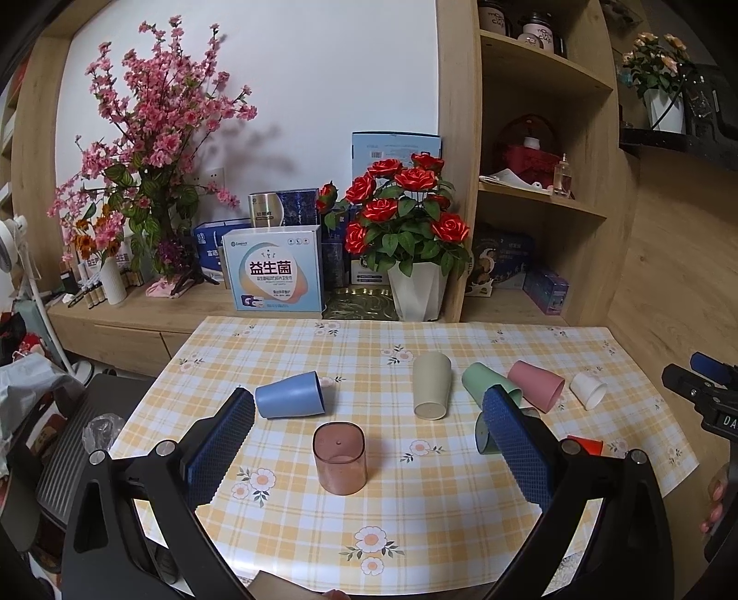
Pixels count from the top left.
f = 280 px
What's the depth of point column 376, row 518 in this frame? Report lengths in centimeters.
29.1 cm
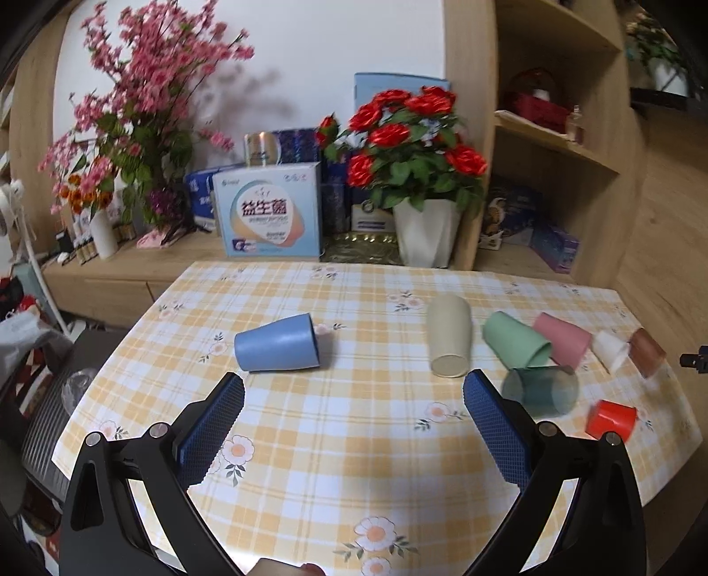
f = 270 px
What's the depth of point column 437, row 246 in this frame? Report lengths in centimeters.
58.9 cm
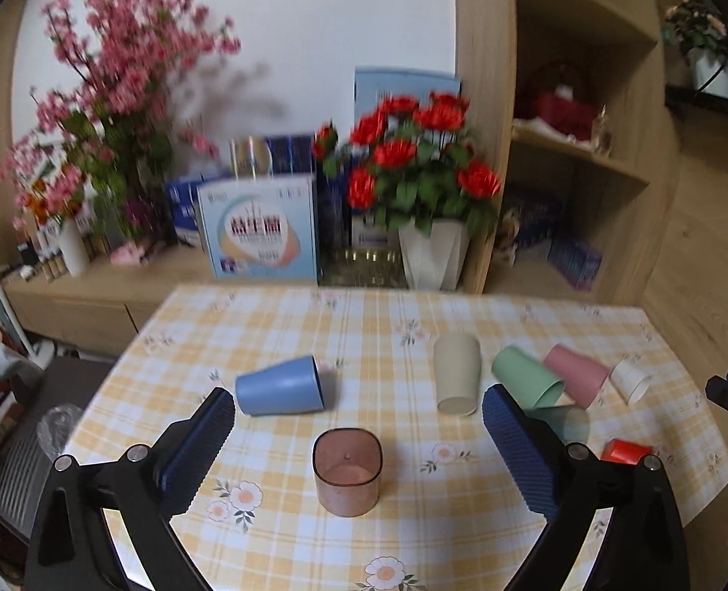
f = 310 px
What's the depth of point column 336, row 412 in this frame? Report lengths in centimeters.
38.7 cm
